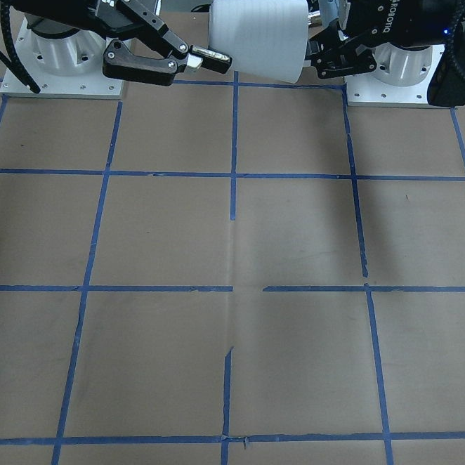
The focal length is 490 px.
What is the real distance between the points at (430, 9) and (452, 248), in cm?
59.3
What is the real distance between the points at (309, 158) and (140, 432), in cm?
58.3
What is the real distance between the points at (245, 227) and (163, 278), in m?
0.175
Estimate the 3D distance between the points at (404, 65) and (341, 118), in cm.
18.1
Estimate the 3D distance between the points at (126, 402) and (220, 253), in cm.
28.6
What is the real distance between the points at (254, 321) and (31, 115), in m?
0.643
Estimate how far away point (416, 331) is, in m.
0.830
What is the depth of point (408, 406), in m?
0.768
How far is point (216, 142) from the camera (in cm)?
100.3
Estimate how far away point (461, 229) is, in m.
0.938
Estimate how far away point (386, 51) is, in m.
1.060
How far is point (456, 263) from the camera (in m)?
0.899
